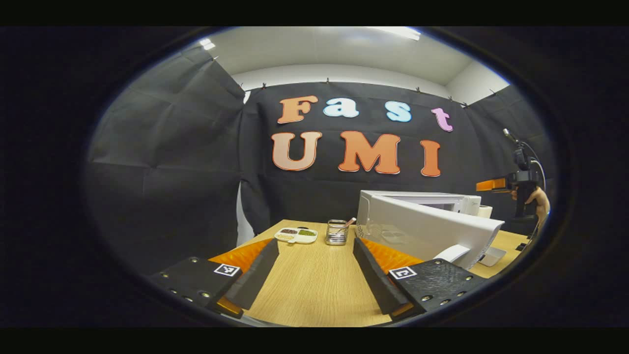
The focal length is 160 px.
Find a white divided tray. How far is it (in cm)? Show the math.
Position in the image: (293, 235)
Opposite edges: (274, 234), (317, 236)
Size in pixels = √((317 - 274)² + (236 - 234)²) = 43 px
Real size ≈ 17.7 cm
Distance = focal length · real size / size in pixels = 160 · 17.7 / 43 = 65.9 cm
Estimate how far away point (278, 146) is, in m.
1.00
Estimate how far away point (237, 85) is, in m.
1.02
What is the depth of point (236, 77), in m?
1.50
